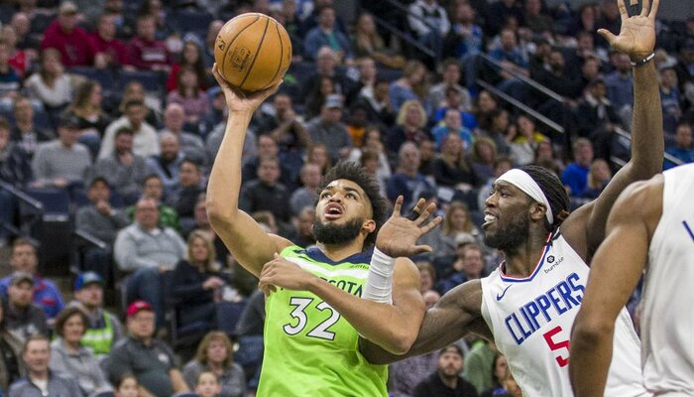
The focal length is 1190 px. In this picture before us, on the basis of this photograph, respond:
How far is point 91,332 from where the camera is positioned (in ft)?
31.6

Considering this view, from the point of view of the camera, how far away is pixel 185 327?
33.6 feet

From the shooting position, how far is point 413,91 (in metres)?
15.4

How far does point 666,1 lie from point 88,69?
1189 cm

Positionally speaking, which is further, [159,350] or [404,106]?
[404,106]

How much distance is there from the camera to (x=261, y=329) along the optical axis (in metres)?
9.90

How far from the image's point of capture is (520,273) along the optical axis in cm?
489

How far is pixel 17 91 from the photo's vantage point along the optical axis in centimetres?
1230

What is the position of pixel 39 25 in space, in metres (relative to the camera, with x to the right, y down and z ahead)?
(-3.67, -2.06, 14.18)

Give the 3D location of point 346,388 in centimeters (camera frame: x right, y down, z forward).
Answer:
(0, 78, 488)

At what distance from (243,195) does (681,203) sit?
8.49 m

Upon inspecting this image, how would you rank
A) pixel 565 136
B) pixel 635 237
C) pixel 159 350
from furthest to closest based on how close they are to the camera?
pixel 565 136
pixel 159 350
pixel 635 237

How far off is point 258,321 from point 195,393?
3.69 ft

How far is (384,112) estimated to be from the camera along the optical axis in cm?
1460

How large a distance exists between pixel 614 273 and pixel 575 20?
16.8 meters

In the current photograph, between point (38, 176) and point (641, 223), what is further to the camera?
point (38, 176)

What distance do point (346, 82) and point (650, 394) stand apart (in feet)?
37.0

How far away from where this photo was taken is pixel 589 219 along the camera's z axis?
180 inches

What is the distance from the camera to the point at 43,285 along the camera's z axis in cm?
993

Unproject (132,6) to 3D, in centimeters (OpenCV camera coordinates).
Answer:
(-274, -245, 1516)

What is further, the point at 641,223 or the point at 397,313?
the point at 397,313

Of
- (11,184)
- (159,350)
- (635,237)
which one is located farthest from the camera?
(11,184)

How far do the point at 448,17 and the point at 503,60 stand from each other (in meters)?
1.08
